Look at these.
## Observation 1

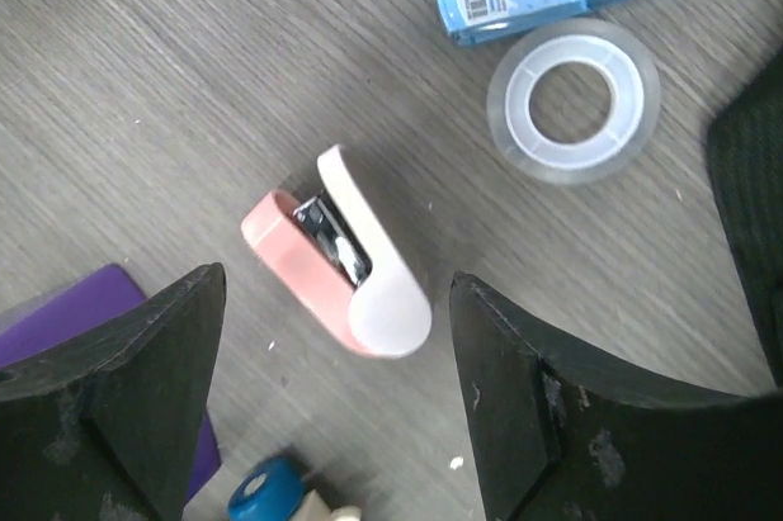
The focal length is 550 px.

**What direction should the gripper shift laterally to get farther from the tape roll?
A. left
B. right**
A. left

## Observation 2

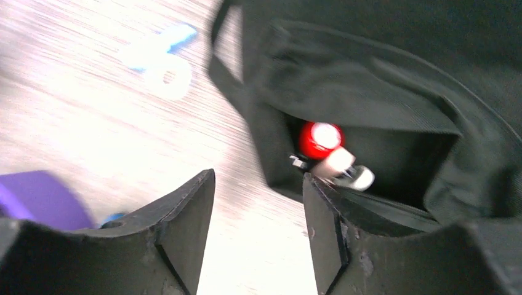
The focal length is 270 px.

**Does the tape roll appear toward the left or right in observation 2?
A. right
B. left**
B. left

